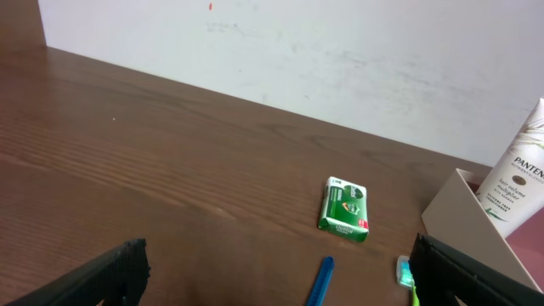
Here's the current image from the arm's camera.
(1) Which way should I push the green packet at (342,218) to get it closer to the tube: left or right, from the camera's view?
Solution: right
(2) To set a cup at the far left of the pair in the image, next to which object should it go, the green packet at (342,218) or the tube?
Solution: the green packet
